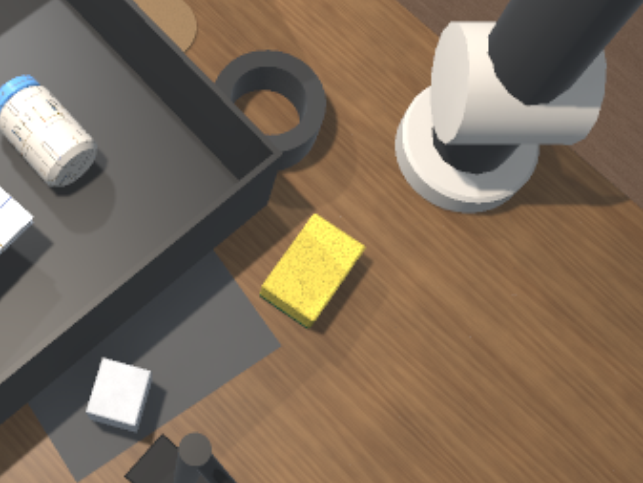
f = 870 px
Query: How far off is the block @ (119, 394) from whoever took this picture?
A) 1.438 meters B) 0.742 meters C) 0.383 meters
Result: B)
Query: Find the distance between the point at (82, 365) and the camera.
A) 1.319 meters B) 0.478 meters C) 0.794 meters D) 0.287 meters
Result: C)
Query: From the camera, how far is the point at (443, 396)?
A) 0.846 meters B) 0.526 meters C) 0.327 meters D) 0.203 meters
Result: A)
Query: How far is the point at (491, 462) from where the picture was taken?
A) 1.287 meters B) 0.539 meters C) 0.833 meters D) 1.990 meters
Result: C)
